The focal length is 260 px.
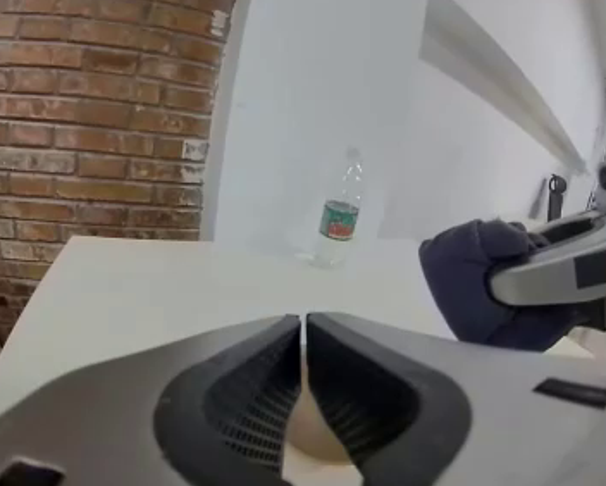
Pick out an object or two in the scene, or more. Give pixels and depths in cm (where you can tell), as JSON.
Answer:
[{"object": "brick wall", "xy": [33, 83]}, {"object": "cloth", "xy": [481, 283], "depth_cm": 13.8}]

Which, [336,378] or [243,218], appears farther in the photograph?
[243,218]

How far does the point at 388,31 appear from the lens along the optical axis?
1.379ft

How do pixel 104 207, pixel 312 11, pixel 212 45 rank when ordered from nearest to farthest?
1. pixel 312 11
2. pixel 212 45
3. pixel 104 207

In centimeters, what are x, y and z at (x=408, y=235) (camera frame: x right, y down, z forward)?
(43.9, -2.3, 104.9)

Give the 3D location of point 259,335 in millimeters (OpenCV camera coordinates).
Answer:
(-15, 33, 92)

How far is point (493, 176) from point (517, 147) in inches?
13.38

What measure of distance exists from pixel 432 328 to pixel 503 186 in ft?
4.816

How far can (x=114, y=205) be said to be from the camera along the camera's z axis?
0.514 meters

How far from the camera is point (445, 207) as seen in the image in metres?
1.097

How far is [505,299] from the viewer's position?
0.133 metres

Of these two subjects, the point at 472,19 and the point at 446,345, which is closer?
the point at 446,345

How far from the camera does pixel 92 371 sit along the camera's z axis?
0.057 metres

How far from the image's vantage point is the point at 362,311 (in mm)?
401

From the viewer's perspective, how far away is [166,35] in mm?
388

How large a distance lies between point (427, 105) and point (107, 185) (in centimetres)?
100.5

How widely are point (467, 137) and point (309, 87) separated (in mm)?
917

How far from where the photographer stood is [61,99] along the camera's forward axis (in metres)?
0.352
